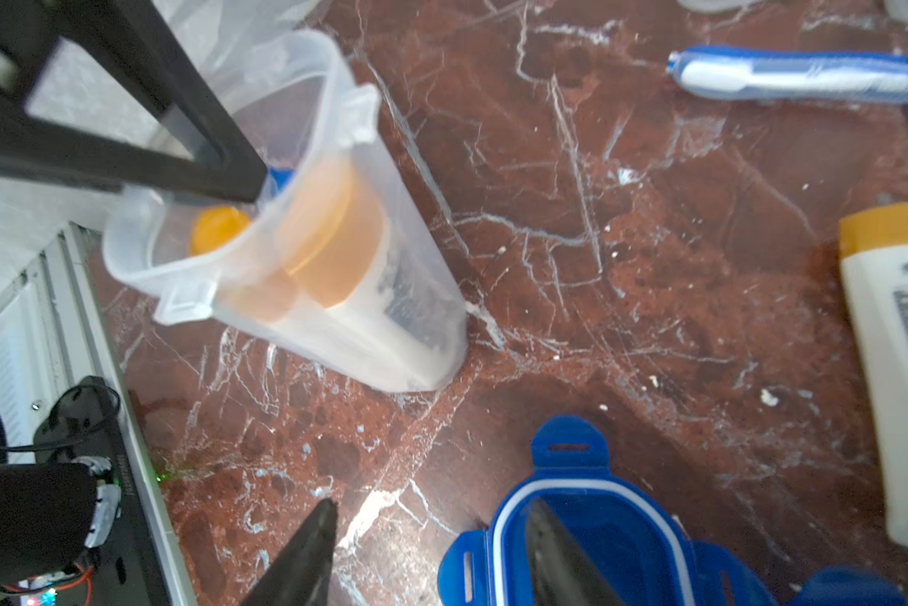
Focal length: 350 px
> Compute the distance from the fingertips to the blue lid at (614, 540). In cm, please.
10.6 cm
